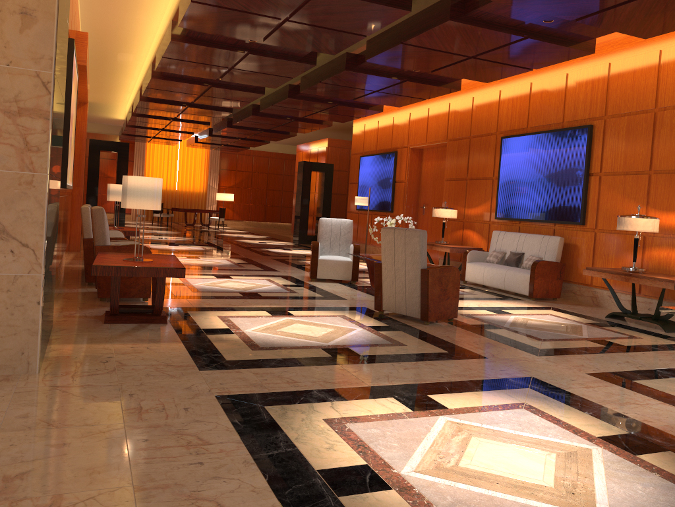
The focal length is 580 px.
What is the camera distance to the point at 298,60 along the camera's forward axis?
348 inches

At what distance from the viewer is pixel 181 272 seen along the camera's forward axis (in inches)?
190

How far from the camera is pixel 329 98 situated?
39.5 feet

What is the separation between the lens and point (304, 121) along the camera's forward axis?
1500cm

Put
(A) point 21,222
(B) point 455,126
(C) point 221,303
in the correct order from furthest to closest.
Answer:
(B) point 455,126 → (C) point 221,303 → (A) point 21,222

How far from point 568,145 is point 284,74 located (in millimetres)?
4649

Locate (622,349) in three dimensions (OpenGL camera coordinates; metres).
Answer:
(2.64, -1.10, -5.40)

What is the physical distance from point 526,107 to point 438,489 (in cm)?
848

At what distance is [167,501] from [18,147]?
7.52 feet

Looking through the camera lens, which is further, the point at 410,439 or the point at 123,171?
the point at 123,171

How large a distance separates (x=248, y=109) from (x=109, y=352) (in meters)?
11.4

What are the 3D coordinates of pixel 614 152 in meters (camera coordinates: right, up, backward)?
(3.83, 1.07, -8.07)

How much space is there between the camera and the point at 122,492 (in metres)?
2.18

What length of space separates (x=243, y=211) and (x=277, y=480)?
1051 inches

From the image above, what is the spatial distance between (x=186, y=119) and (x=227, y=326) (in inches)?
465

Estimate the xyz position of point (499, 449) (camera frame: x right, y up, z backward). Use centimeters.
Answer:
(79, -106, -284)

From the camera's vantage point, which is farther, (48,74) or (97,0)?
(97,0)

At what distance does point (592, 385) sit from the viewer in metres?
4.09

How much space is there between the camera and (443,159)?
1269 centimetres

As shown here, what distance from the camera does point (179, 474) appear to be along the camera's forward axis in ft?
7.68

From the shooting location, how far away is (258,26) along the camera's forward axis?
7.19 metres

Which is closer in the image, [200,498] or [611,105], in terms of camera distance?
[200,498]

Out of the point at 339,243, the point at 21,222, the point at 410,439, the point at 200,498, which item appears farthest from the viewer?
the point at 339,243
